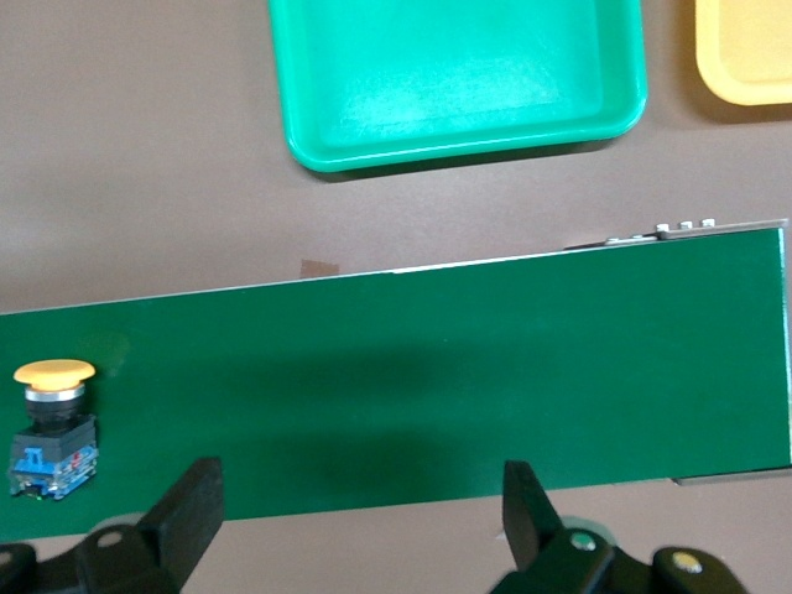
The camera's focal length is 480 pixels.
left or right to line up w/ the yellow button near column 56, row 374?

left

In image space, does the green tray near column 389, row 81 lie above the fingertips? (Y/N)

Y

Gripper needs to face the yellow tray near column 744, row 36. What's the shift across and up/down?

right 26.1 cm, up 22.7 cm

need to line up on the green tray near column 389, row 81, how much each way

right 0.5 cm, up 19.8 cm

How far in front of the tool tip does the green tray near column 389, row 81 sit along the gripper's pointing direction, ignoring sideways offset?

21.3 cm

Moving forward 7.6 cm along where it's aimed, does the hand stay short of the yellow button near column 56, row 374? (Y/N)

Y

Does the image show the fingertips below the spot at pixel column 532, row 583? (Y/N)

N

